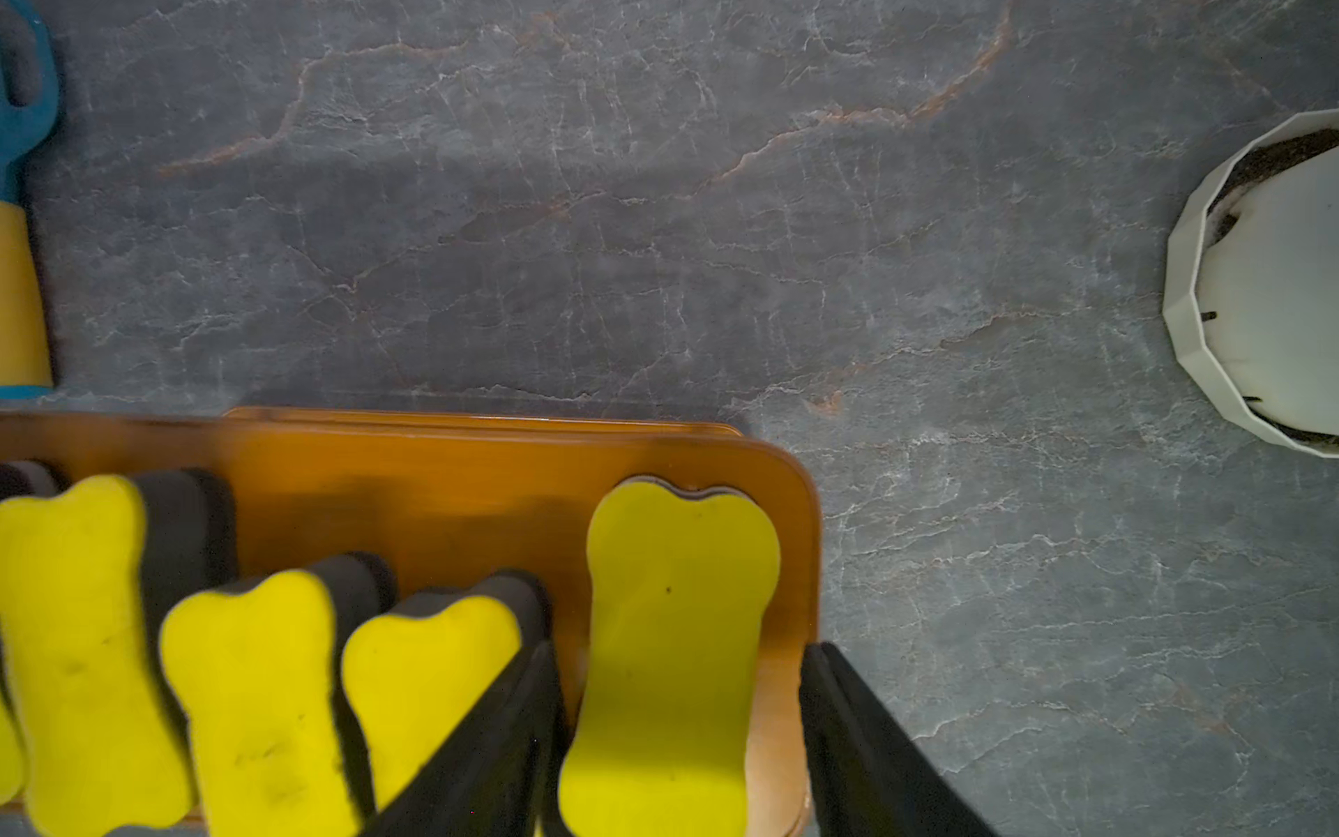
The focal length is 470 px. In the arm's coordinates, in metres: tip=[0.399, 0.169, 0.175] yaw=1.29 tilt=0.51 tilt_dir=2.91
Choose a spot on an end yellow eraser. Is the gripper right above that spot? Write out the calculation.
End yellow eraser: at (681, 552)
Going straight down, the gripper lands at: (675, 675)
Error right in the picture ≈ 0.001 m
Error up in the picture ≈ 0.022 m
Picture right, in the arm's axes = (cos(yaw), sin(yaw)) = (cos(1.29), sin(1.29)) = (0.277, 0.961)
Picture up, in the arm's axes = (-sin(yaw), cos(yaw)) = (-0.961, 0.277)
Move = error right * picture right + error up * picture up = 0.001 * (0.277, 0.961) + 0.022 * (-0.961, 0.277) = (-0.021, 0.007) m
Target = tip + move = (0.399, 0.169) + (-0.021, 0.007) = (0.378, 0.176) m
Distance to move = sqrt((-0.021)^2 + 0.007^2) = 0.022 m
Lined up (within 0.02 m)? 0.022 >= 0.02, so no
